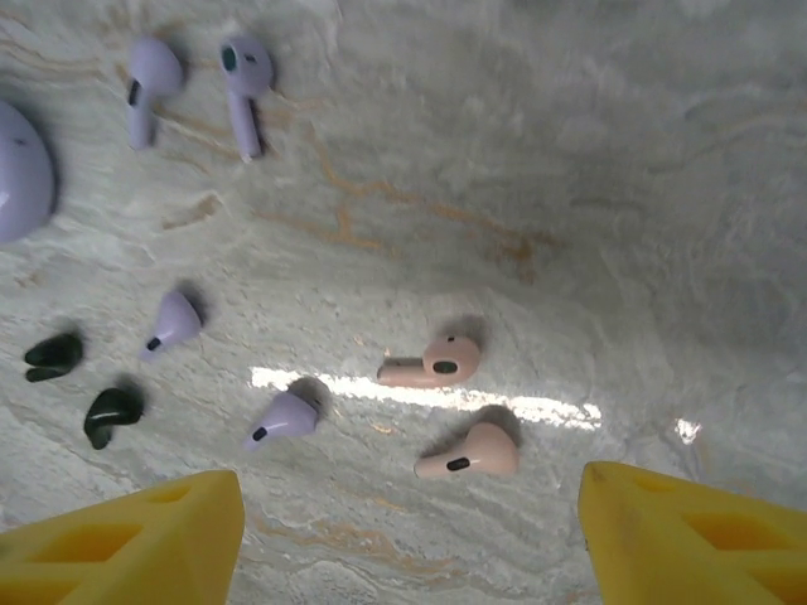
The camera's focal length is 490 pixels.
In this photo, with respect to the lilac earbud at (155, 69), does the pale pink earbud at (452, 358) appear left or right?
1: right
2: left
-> 1
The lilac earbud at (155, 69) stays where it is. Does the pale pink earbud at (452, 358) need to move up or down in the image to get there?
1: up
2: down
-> 1
